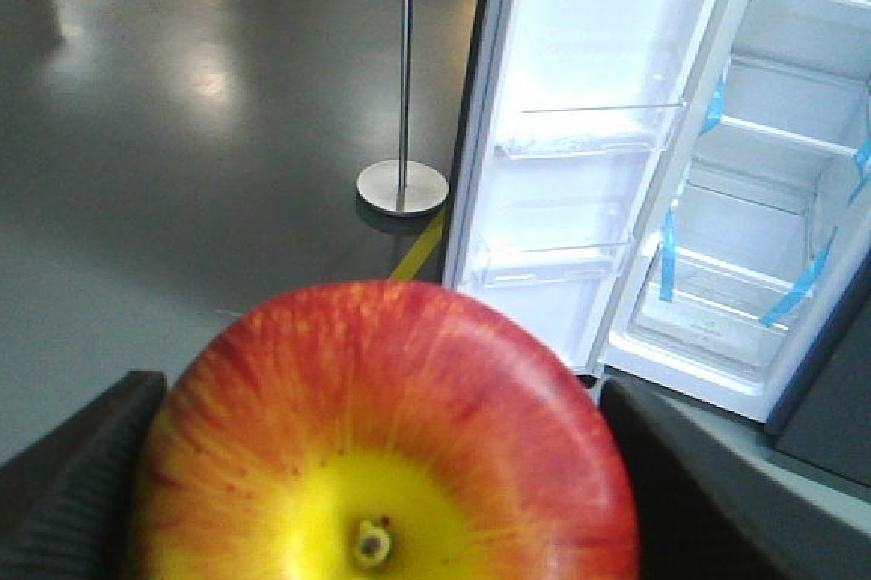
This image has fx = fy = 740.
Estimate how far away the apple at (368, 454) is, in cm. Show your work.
Real span: about 6.0 cm
Opposite edges: (143, 454), (618, 454)
Span in the image = 618 - 143 = 475 px
Depth = focal length * real span / span in the image = 740 * 6.0 / 475 = 9.3 cm
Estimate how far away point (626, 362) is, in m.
1.665
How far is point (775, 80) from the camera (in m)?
1.626
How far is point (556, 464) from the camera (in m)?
0.090
